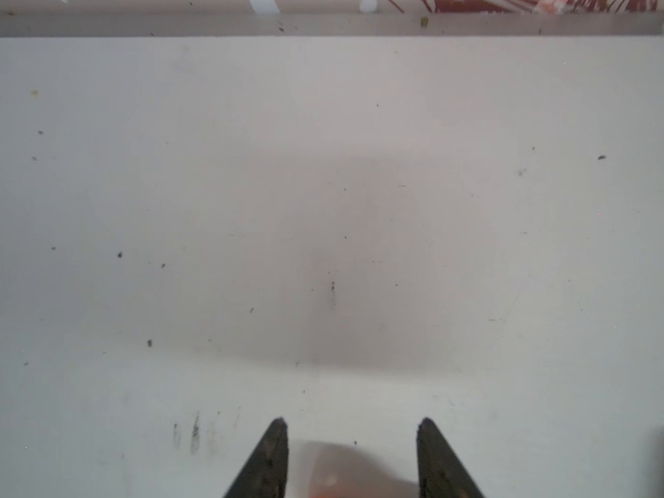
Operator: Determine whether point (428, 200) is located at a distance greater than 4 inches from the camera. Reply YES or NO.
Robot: YES
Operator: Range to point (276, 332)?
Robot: It's roughly 6.3 inches from the lens.
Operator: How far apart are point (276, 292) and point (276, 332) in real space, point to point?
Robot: Straight line: 0.7 inches.
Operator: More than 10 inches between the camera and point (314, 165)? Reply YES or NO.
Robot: NO
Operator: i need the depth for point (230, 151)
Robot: Depth: 7.4 inches.
